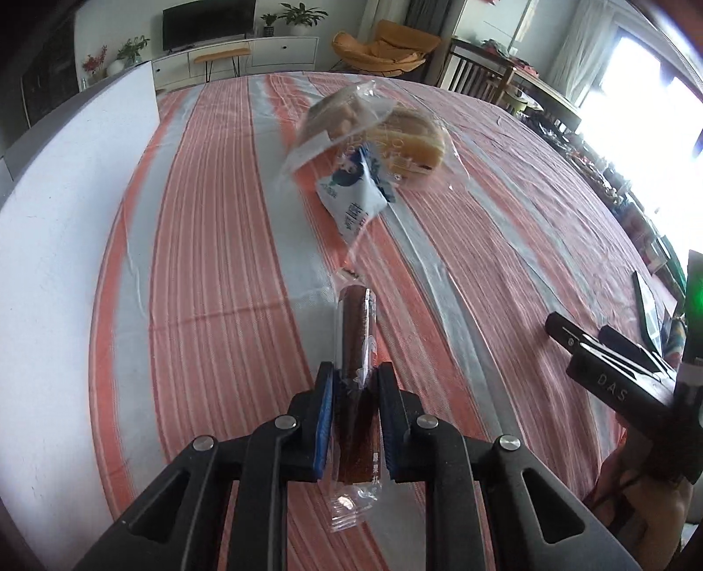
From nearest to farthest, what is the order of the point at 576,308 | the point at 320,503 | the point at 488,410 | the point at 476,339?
the point at 320,503
the point at 488,410
the point at 476,339
the point at 576,308

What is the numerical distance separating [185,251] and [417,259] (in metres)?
0.151

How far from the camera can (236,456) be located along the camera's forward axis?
0.212ft

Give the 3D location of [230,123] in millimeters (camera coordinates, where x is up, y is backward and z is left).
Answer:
(200, -230, 141)

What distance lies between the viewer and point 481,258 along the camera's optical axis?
0.187m

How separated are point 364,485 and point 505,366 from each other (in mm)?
107

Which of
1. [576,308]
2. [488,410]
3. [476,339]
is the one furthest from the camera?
[576,308]

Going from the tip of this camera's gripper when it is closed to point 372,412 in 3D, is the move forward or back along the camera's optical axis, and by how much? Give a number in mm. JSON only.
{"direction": "back", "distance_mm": 27}

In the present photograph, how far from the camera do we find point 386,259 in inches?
6.62

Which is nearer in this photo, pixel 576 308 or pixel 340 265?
pixel 340 265

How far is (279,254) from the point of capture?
155 mm

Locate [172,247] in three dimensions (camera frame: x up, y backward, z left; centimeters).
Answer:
(3.5, -14.3, 11.8)

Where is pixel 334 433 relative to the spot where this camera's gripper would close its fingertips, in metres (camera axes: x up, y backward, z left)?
(-0.018, 0.031, 0.008)

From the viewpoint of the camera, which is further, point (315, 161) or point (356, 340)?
point (315, 161)

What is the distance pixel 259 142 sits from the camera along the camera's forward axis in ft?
0.702

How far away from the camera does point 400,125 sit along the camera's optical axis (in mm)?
186

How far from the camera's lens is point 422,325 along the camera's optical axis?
14.9 centimetres

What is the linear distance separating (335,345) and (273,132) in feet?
0.758

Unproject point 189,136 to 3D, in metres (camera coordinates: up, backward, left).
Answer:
(0.179, -0.210, 0.179)

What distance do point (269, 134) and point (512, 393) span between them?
0.301 meters

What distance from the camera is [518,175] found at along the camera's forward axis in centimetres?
29.5

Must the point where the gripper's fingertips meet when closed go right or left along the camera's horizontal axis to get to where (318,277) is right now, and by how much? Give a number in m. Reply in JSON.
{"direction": "left", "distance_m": 0.021}

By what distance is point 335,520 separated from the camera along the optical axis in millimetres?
92

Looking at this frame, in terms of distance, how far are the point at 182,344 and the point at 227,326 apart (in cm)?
2.7

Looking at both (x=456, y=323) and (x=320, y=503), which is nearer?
(x=320, y=503)

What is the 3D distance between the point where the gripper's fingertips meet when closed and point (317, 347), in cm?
2.2

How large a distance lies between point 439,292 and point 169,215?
0.196m
